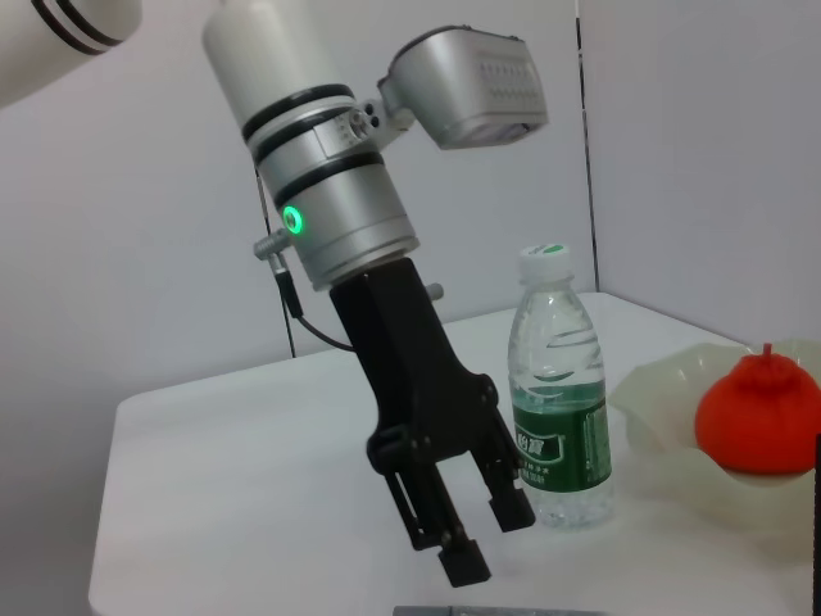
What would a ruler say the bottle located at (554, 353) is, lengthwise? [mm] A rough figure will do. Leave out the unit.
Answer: 179
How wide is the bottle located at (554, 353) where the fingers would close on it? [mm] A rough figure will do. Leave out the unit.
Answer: 56
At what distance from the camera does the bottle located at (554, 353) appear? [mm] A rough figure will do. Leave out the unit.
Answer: 467
